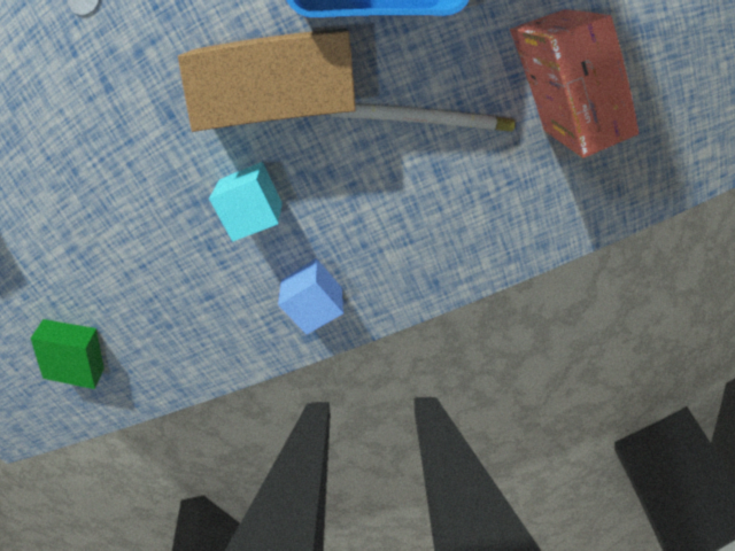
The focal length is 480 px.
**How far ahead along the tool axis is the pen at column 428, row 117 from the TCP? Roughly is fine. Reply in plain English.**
Along the gripper's pointing direction, the pen at column 428, row 117 lies ahead of the fingertips by 0.20 m.

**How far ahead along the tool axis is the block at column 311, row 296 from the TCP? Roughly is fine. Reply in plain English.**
Along the gripper's pointing direction, the block at column 311, row 296 lies ahead of the fingertips by 0.20 m.

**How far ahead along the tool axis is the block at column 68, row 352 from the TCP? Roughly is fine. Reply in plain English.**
Along the gripper's pointing direction, the block at column 68, row 352 lies ahead of the fingertips by 0.20 m.

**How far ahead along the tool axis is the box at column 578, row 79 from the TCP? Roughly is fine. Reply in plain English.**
Along the gripper's pointing direction, the box at column 578, row 79 lies ahead of the fingertips by 0.15 m.

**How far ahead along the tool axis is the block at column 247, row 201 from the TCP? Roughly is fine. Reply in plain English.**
Along the gripper's pointing direction, the block at column 247, row 201 lies ahead of the fingertips by 0.18 m.

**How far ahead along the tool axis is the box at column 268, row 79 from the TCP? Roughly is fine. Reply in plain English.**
Along the gripper's pointing direction, the box at column 268, row 79 lies ahead of the fingertips by 0.16 m.

